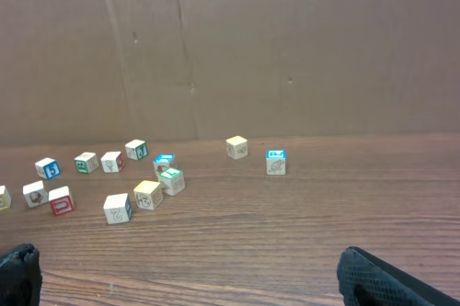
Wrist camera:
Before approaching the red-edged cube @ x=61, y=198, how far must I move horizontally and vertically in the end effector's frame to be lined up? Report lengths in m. 0.208 m to the left, 0.183 m down
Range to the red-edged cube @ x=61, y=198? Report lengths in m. 0.454 m
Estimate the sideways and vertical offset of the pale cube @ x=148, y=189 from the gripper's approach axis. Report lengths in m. 0.072 m to the left, 0.163 m down
